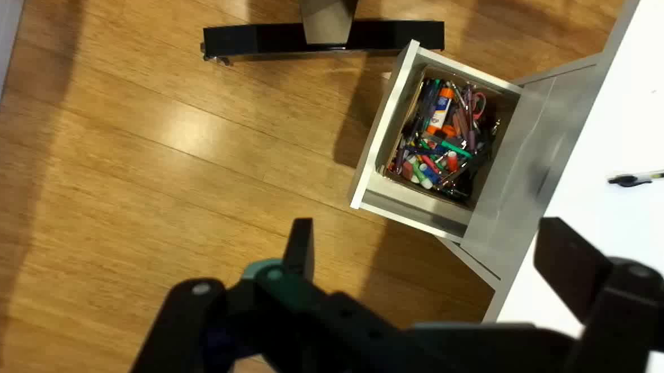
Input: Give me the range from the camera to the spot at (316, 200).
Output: Approx. 121.6 cm.
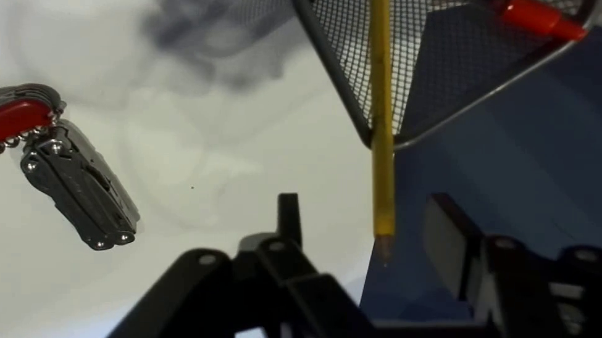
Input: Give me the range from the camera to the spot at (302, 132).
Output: Approx. 31.9 cm.
